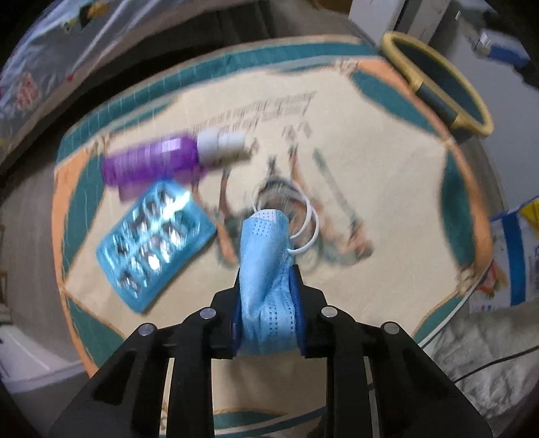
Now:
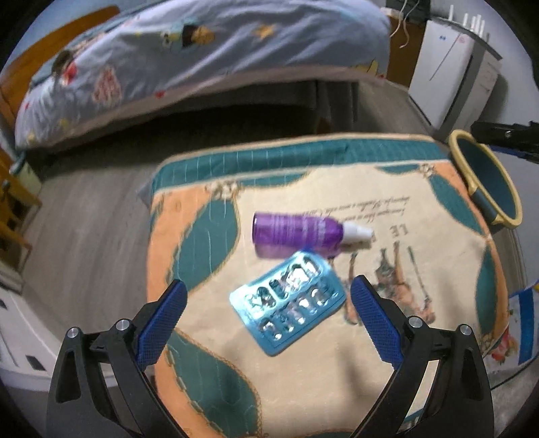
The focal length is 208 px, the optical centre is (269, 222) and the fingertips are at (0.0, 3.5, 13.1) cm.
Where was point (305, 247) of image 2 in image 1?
[161, 177]
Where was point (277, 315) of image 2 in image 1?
[133, 266]
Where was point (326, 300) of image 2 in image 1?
[184, 238]
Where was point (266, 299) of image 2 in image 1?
[122, 249]
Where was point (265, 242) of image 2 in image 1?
[120, 183]
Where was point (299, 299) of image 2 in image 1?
[152, 242]
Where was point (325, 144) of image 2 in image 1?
[203, 63]
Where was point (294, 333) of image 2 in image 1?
[153, 285]
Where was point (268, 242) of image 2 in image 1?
[124, 183]
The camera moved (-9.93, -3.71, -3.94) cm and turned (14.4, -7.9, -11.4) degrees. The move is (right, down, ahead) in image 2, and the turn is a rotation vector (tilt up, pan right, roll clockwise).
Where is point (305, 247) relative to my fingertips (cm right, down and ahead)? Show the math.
In image 1: (161, 177)
Lens distortion: too large to triangulate
Depth by eye ≈ 20.4 cm
Right of the camera = (x - centre x) · depth / focal length = (305 - 269) · 20.4 / 208 = 3.5 cm
Down from the camera = (y - centre y) · depth / focal length = (247 - 222) · 20.4 / 208 = 2.5 cm
From the fingertips = (right, down, depth) - fingertips = (3.5, 2.5, 20.4) - (0.0, 3.5, 13.1) = (3.5, -1.0, 7.3) cm
If I closed now, would that point be between the fingertips? no
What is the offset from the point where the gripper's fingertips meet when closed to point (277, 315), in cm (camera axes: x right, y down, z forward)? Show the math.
In image 1: (133, 266)
Lens distortion: too large to triangulate
Depth by eye ≈ 17.3 cm
Right of the camera ≈ 0.7 cm
Down from the camera ≈ 8.3 cm
From the fingertips = (right, down, depth) - fingertips = (0.7, 8.3, 17.3) - (0.0, 3.5, 13.1) = (0.7, 4.8, 4.2) cm
If I closed now, would that point be between the fingertips? no
